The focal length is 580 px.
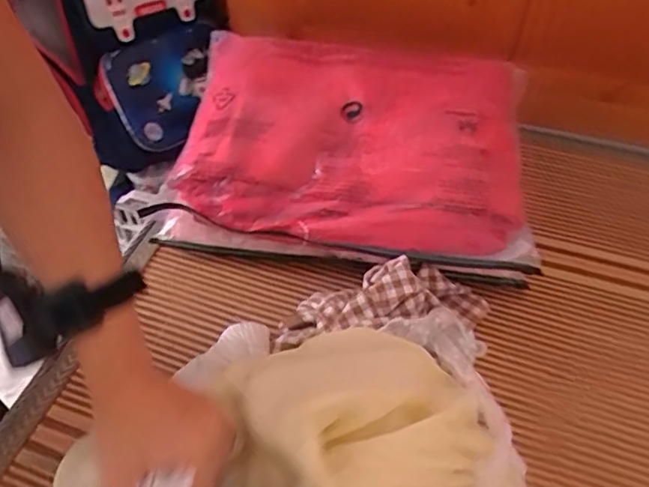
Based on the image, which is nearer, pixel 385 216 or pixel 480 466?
pixel 480 466

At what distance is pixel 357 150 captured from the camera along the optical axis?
2.264 ft

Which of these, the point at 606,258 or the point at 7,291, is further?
the point at 606,258

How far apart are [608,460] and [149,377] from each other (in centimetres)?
60.8

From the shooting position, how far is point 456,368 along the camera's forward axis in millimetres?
570

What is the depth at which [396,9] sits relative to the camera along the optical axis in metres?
0.843

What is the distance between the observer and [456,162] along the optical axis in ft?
2.178

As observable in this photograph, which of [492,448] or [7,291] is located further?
[492,448]

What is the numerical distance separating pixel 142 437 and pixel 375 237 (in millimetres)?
351

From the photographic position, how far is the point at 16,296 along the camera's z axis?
1.325ft

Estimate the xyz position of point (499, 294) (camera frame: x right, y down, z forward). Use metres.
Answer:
(0.210, 0.062, 0.701)

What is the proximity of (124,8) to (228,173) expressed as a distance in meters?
0.423

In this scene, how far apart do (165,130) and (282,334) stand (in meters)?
0.518

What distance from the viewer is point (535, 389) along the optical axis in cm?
75.7

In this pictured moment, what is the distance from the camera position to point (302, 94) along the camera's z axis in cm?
73.7

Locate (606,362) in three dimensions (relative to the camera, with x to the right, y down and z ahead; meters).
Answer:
(0.355, 0.149, 0.732)

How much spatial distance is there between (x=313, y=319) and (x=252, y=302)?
0.468 ft

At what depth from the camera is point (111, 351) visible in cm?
39.1

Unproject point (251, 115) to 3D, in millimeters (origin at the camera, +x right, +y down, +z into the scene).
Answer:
(-91, -159, 722)

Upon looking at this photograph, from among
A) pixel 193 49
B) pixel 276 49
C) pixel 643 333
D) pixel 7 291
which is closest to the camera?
pixel 7 291

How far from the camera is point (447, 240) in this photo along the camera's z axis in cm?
64.6

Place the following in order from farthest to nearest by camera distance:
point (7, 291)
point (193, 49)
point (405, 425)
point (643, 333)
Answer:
point (193, 49) → point (643, 333) → point (405, 425) → point (7, 291)

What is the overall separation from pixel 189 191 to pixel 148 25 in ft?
1.365
